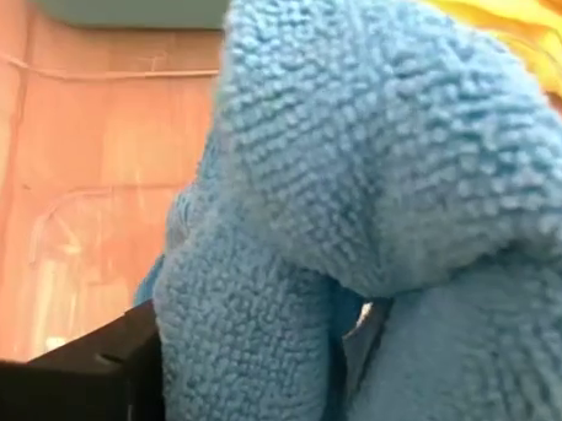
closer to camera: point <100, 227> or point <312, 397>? point <312, 397>
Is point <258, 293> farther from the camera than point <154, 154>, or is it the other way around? point <154, 154>
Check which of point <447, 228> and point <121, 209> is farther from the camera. point <121, 209>
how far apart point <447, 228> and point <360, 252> 0.013 m
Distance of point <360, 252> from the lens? 0.061 m
